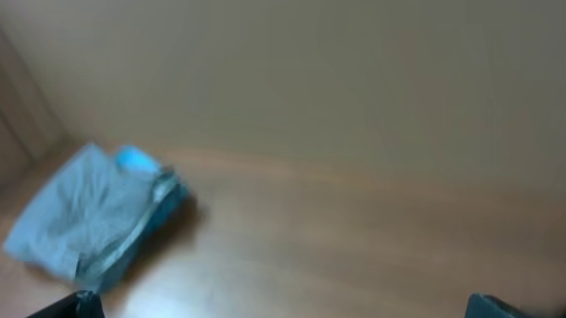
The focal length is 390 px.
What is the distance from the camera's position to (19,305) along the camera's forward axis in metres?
0.640

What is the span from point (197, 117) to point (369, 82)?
1.227 feet

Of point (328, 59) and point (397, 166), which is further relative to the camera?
point (397, 166)

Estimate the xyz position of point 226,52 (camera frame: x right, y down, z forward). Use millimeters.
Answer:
(-95, -181, 671)

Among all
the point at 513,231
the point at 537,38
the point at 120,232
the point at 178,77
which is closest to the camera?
the point at 537,38

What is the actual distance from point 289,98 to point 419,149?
23.4 cm

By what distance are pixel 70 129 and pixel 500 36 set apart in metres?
1.010

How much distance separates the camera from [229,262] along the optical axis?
0.631 meters

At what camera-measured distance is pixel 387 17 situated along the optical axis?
1.733ft

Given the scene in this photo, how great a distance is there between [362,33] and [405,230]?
308 mm

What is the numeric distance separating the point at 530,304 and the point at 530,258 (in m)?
0.074

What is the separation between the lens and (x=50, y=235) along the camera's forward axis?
63.6 cm

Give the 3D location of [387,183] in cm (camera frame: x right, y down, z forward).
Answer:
(18.8, 4.3, 70.3)

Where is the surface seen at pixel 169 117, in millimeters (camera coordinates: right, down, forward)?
(-244, -89, 850)

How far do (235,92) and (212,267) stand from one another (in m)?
0.314

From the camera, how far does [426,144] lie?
25.14 inches

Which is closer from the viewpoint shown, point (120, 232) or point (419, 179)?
point (120, 232)

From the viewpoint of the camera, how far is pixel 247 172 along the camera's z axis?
79.7cm

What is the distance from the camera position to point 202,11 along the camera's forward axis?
636mm

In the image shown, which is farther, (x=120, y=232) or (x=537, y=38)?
(x=120, y=232)

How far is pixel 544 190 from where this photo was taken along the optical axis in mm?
610

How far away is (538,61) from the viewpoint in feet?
1.607

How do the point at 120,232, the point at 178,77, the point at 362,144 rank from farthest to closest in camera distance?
the point at 178,77, the point at 362,144, the point at 120,232
